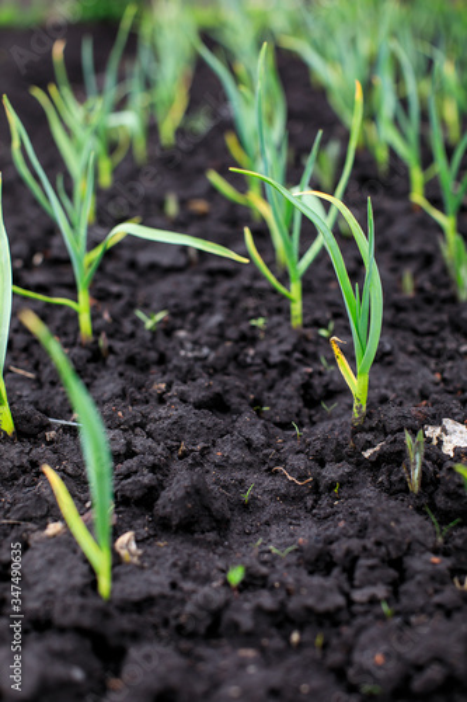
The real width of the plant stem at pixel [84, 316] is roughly 0.008 meters.
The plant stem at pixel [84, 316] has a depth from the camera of 0.670 meters.
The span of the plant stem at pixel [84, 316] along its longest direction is 0.040 meters.
